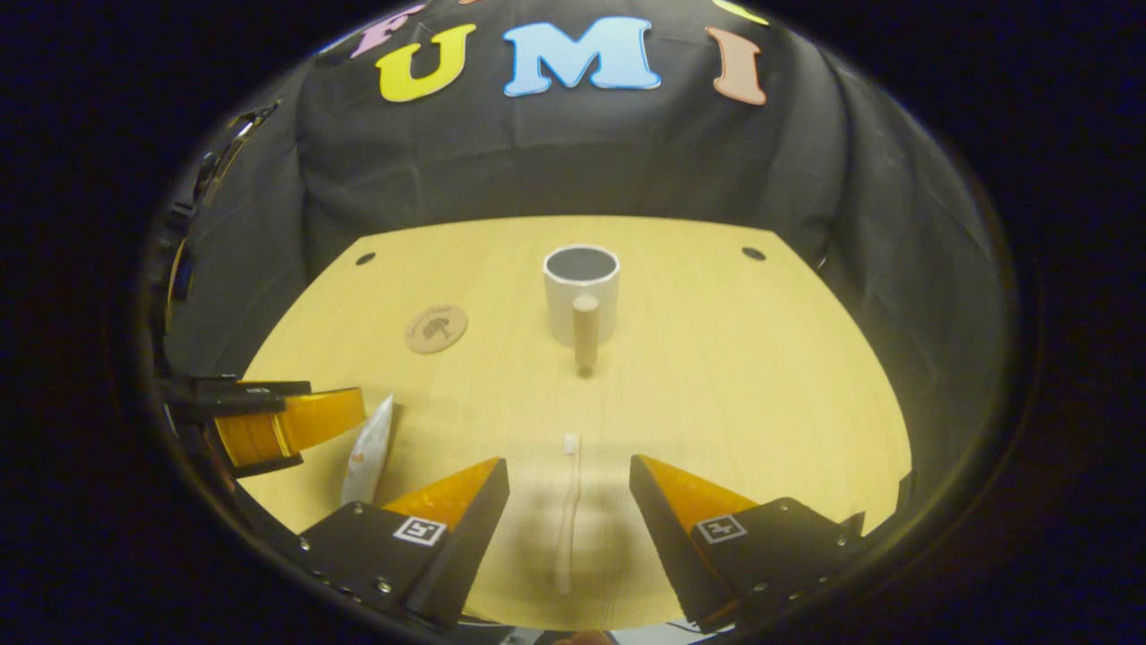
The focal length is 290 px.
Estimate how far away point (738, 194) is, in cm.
56.6
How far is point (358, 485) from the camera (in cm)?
15.1
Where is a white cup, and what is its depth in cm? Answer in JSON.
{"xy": [583, 267], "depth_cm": 32.0}
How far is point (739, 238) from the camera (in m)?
0.542
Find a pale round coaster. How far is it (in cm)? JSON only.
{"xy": [435, 330], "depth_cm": 33.6}
